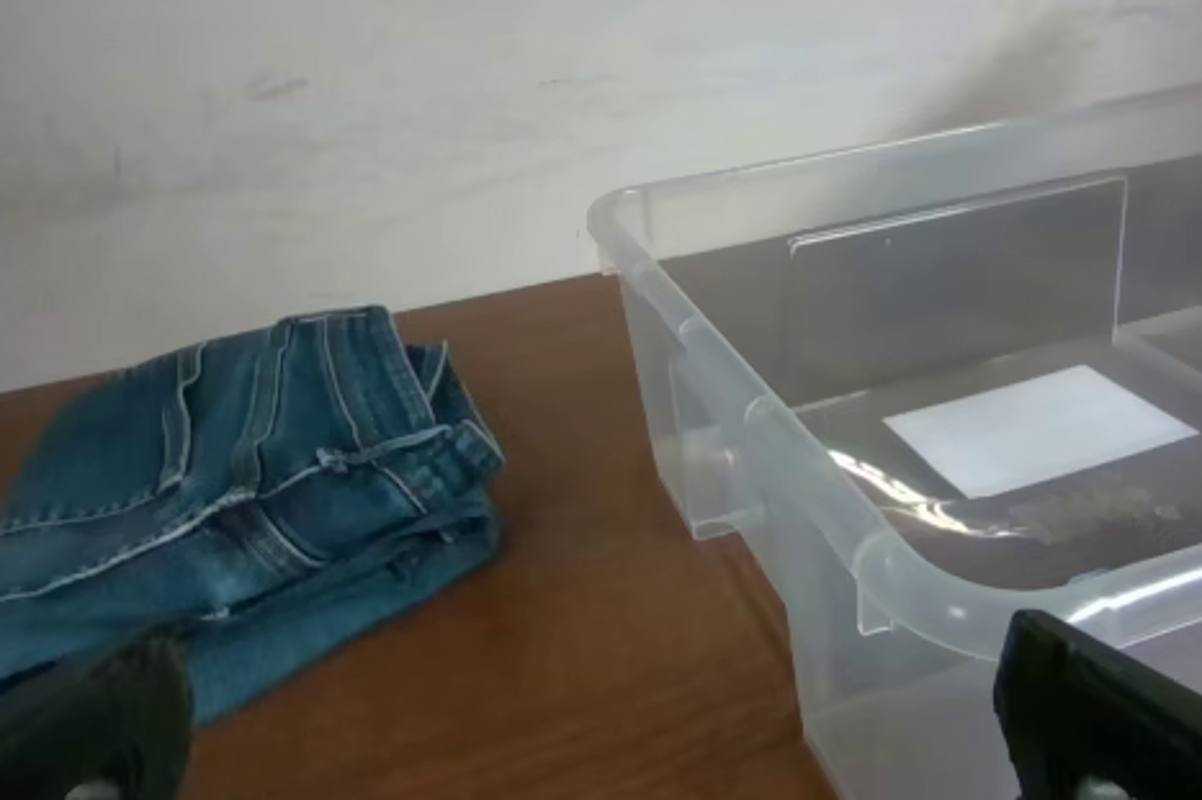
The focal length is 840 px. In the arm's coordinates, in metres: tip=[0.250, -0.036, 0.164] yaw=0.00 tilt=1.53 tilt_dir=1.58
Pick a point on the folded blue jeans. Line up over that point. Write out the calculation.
Folded blue jeans: pixel (214, 531)
Going straight down, the gripper lands: below the image
Error right in the image ≈ -0.154 m
Error up in the image ≈ 0.173 m
Image right, in the arm's axes = (cos(yaw), sin(yaw)) = (cos(0.00), sin(0.00)) = (1.000, 0.000)
Image up, in the arm's axes = (-sin(yaw), cos(yaw)) = (0.000, 1.000)
Move = error right × image right + error up × image up = -0.154 × (1.000, 0.000) + 0.173 × (0.000, 1.000) = (-0.154, 0.173) m
Goal = tip + move = (0.250, -0.036) + (-0.154, 0.173) = (0.096, 0.137) m
Distance to move = √((-0.154)² + 0.173²) = 0.232 m
Lined up before moving (within 0.02 m)? 0.232 ≥ 0.02, so no
